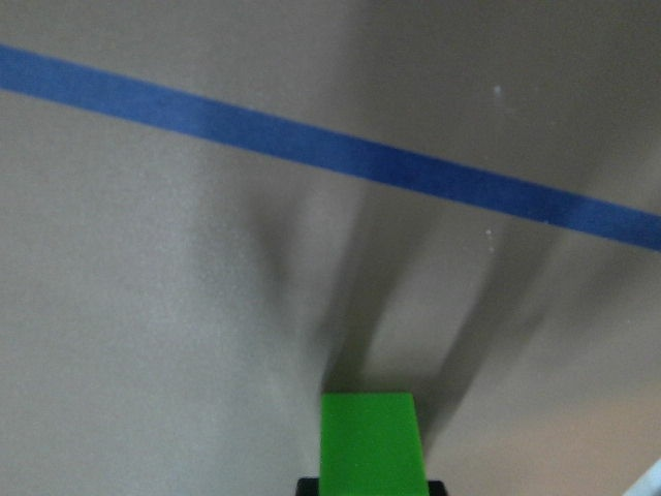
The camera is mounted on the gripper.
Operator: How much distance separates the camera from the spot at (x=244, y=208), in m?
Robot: 0.133 meters
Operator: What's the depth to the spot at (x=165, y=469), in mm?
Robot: 196 millimeters
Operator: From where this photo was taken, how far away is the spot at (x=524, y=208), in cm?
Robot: 13.6 centimeters
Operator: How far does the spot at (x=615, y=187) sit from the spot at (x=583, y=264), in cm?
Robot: 2.6 centimeters
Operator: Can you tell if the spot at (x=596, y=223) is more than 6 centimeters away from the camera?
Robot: yes
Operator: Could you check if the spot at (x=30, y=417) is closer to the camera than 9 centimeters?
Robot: no
